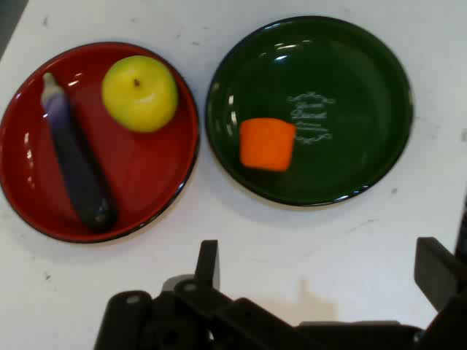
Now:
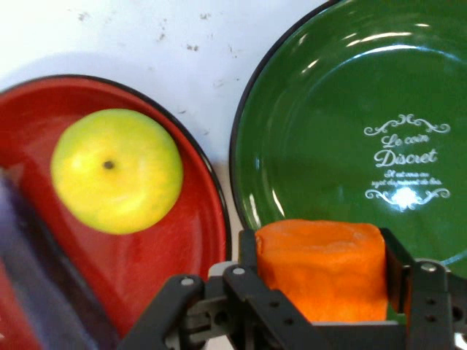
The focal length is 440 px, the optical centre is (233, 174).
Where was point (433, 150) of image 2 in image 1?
[324, 112]
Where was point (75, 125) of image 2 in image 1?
[121, 60]
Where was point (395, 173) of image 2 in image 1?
[303, 122]
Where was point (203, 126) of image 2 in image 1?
[193, 87]
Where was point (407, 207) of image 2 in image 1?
[308, 142]
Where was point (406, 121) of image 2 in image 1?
[310, 95]
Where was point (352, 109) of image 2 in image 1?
[281, 85]
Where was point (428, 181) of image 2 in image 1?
[320, 129]
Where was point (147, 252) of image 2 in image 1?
[145, 157]
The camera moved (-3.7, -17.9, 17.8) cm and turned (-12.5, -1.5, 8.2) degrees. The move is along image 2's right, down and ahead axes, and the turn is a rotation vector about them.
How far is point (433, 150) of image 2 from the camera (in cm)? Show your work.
In image 1: (324, 112)
Lens distortion: small
With the camera's turn undone = (324, 112) rotated by (12.5, 1.5, -8.2) degrees = (324, -5)
Parallax in y = -5 - 150 = -155 px
Pixels from centre = -5 - 174 = -179 px
Depth = (focal length * move down - pixels from centre * move ahead) / parallax = (440 * (-17.9) - (-179) * 17.8) / (-155) = (-7876 - (-3186.2)) / (-155) = -4689.8 / (-155) = 30.3 cm
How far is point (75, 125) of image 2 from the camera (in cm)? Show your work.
In image 1: (121, 60)
Lens distortion: small
With the camera's turn undone = (121, 60) rotated by (12.5, 1.5, -8.2) degrees = (101, -30)
Parallax in y = -30 - 125 = -155 px
Pixels from centre = -30 - 174 = -204 px
Depth = (focal length * move down - pixels from centre * move ahead) / parallax = (440 * (-17.9) - (-204) * 17.8) / (-155) = (-7876 - (-3631.2)) / (-155) = -4244.8 / (-155) = 27.4 cm
